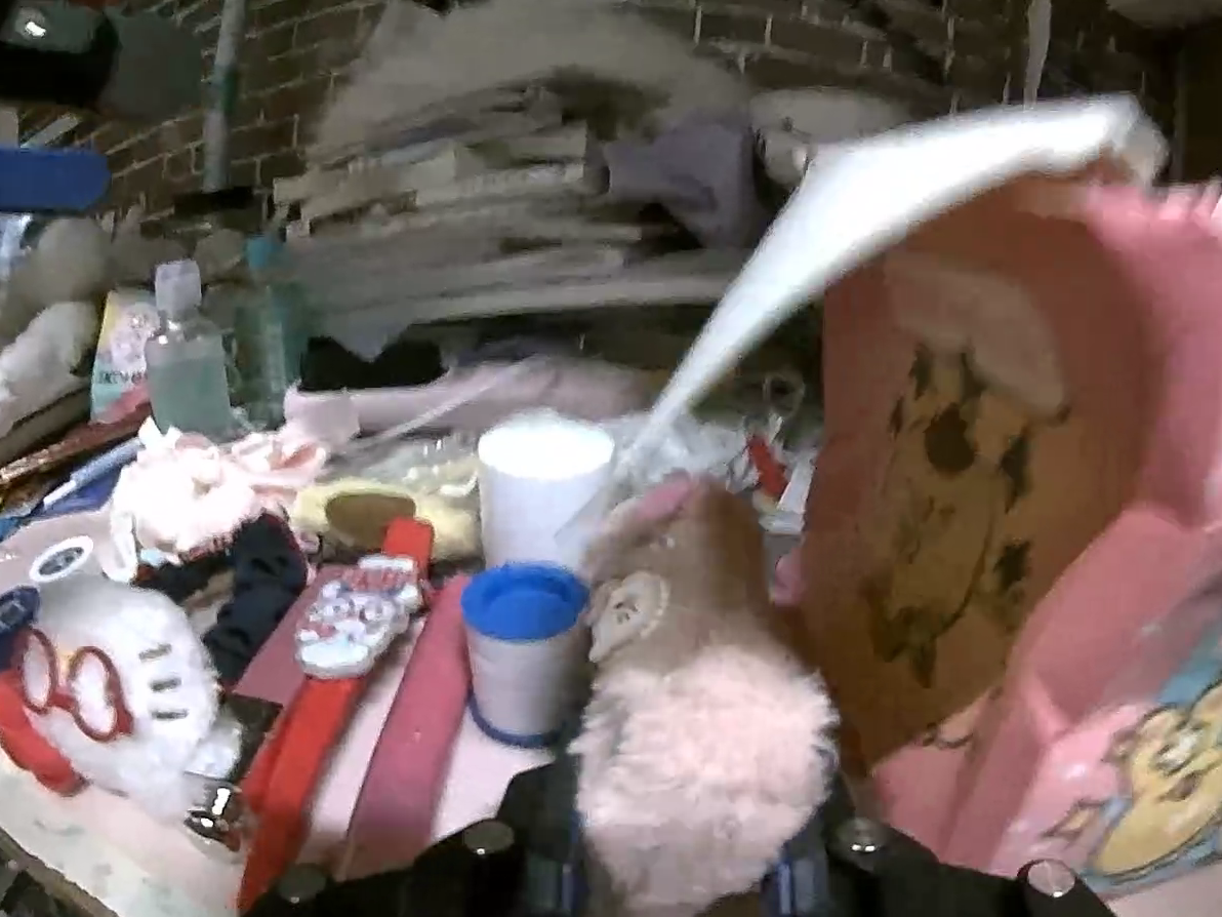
If you cut out the white cap located at [177, 286] and the blue cap located at [520, 601] and pasted them in a row reversing their left-to-right order, which would be leftmost, the white cap located at [177, 286] or the blue cap located at [520, 601]? Return JSON. -> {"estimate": "the blue cap"}
If a photographer sorted just the blue cap located at [520, 601] and the white cap located at [177, 286] into near and far layers, would the white cap located at [177, 286] go in the foreground or the background? Return JSON. -> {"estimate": "the background"}
Taking x to grow rightward, would the offset dx = x_object - x_centre for the white cap located at [177, 286] be negative or positive? Return JSON. -> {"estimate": "negative"}
If the blue cap located at [520, 601] is ranked as more distant from the camera than the white cap located at [177, 286], is that ranking correct or wrong? Return JSON. -> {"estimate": "wrong"}
